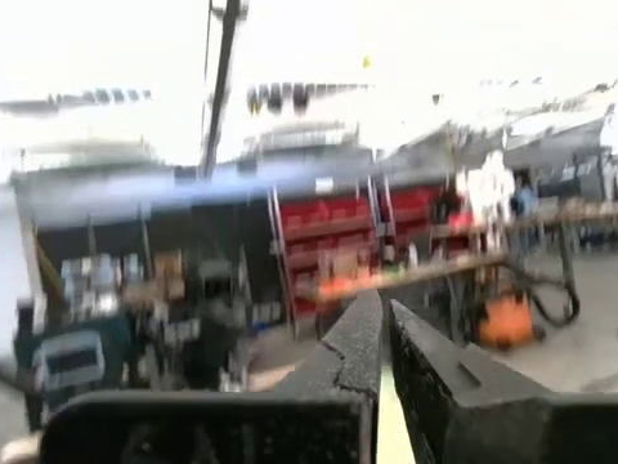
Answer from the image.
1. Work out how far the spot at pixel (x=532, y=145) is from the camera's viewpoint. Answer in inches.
about 179.1 in
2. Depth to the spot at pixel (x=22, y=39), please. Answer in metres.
about 2.615 m
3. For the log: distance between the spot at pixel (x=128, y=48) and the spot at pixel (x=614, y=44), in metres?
about 3.819 m
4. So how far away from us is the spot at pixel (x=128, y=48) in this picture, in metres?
about 2.758 m
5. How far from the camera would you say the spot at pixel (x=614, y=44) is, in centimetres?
about 330.8 cm
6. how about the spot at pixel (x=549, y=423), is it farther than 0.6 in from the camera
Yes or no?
yes
